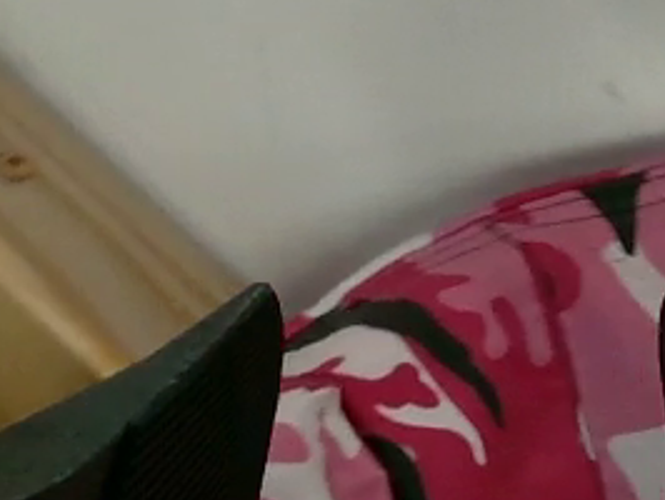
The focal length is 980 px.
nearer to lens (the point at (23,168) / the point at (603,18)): The point at (603,18)
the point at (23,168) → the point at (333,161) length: 11.0 centimeters
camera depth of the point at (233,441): 12.1 centimeters
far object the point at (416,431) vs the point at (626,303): The point at (416,431)
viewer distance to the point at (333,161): 29.7 centimeters
